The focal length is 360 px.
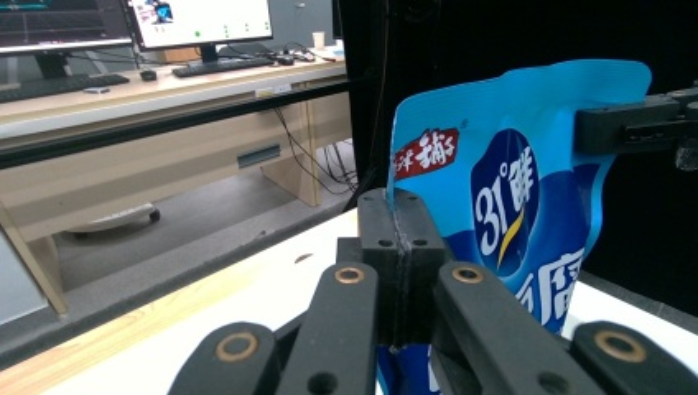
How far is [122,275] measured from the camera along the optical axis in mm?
1507

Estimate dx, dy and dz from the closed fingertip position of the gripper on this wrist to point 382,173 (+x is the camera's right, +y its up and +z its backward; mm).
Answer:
(144, 119, -1548)

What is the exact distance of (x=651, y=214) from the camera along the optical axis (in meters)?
1.05

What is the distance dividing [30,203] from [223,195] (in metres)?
0.99

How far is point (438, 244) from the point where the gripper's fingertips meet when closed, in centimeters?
3.4

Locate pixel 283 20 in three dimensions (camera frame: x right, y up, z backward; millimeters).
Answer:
(-928, 2505, -5026)

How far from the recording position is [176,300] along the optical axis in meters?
0.55

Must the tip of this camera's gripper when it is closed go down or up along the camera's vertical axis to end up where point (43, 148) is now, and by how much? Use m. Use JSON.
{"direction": "up", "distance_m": 0.128}

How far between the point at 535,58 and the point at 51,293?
187.1 centimetres

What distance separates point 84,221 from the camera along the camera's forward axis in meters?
1.28

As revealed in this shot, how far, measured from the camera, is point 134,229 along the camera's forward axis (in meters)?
1.81

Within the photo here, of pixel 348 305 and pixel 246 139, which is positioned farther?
pixel 246 139

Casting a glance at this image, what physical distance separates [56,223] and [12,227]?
11.2cm

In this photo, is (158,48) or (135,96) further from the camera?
(158,48)

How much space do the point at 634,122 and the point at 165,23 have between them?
5.806ft

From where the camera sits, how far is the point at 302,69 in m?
1.59

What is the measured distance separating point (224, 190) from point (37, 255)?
995 millimetres

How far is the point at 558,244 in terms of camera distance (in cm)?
19.1

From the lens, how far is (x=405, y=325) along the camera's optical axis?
3.37 inches

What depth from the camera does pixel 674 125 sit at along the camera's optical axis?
17.5 centimetres

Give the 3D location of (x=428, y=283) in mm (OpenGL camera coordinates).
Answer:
(18, -20, -81)

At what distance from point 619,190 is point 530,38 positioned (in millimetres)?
556

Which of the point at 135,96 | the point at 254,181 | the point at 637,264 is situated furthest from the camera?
the point at 254,181

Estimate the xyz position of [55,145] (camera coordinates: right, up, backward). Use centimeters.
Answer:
(-73.9, 13.1, -88.8)

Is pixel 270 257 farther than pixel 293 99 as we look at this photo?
No

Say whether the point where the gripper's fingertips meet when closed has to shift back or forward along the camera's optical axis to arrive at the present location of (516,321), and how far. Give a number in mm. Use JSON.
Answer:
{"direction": "back", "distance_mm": 55}

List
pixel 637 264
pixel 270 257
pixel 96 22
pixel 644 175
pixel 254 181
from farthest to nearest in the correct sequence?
pixel 254 181
pixel 96 22
pixel 637 264
pixel 644 175
pixel 270 257
